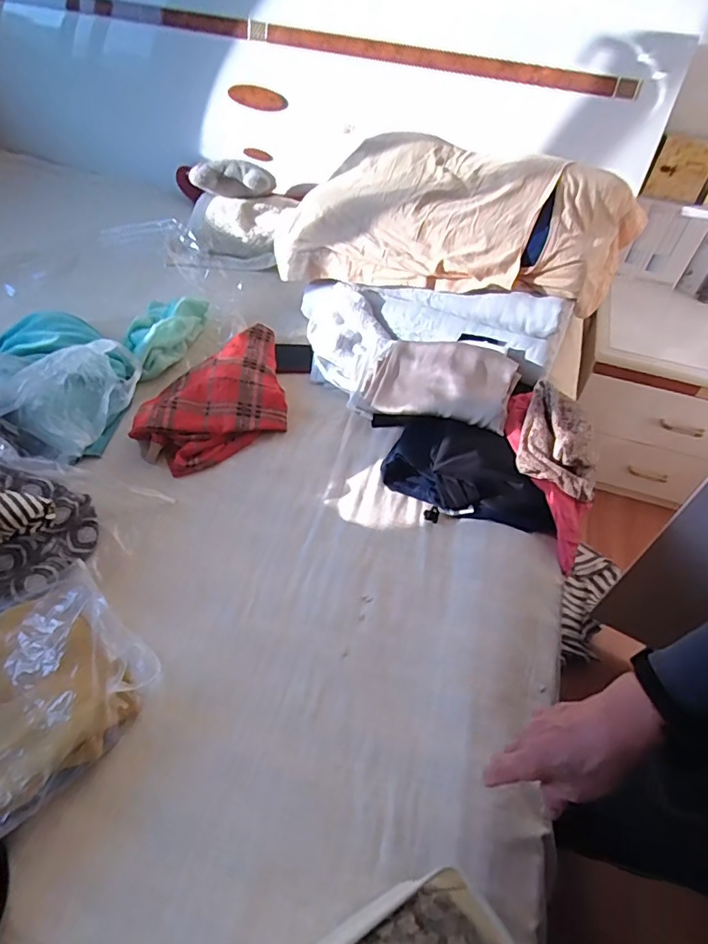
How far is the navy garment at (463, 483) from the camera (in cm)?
91.4
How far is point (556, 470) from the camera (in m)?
0.869
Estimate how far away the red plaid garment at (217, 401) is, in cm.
98.5
